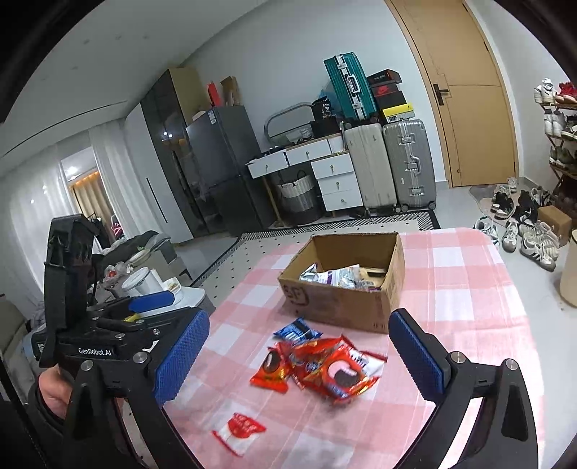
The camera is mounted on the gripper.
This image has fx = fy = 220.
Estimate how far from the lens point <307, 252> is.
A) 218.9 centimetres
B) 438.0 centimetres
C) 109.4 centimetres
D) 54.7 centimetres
D) 54.7 centimetres

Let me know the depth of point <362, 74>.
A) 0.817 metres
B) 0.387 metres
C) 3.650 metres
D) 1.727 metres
D) 1.727 metres

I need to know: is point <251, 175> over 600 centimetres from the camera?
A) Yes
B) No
B) No

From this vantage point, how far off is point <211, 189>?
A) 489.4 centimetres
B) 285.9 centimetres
B) 285.9 centimetres

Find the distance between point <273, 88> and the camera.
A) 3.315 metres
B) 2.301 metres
B) 2.301 metres

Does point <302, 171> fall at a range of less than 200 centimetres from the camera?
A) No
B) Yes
A) No

